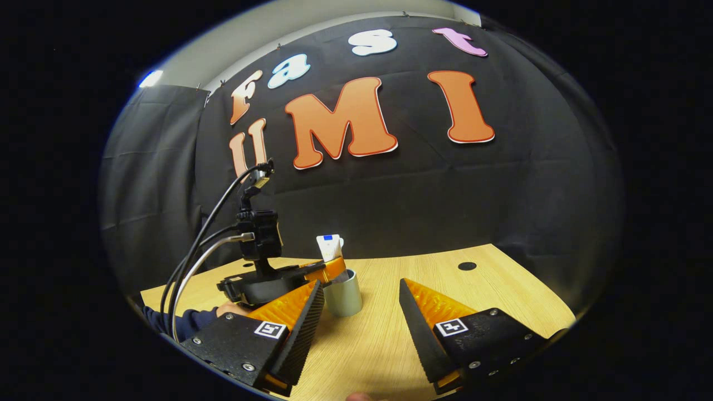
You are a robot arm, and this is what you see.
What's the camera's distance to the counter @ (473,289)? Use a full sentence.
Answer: The scene depth at the counter @ (473,289) is 0.288m.
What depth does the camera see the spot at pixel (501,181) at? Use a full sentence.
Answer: The z-distance from the camera to the spot at pixel (501,181) is 0.411m.
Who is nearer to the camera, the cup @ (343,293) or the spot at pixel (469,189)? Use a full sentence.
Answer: In the depth comparison of the cup @ (343,293) and the spot at pixel (469,189), the closer one is the cup @ (343,293).
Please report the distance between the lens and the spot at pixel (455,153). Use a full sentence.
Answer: The distance from the camera to the spot at pixel (455,153) is 0.436m.
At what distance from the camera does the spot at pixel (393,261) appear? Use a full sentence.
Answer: The distance from the camera to the spot at pixel (393,261) comes out to 0.563m.
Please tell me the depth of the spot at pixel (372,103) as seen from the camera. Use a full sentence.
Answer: The depth of the spot at pixel (372,103) is 0.459m.
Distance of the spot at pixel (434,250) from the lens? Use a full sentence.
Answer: Measured from the camera, the spot at pixel (434,250) is 0.552m away.
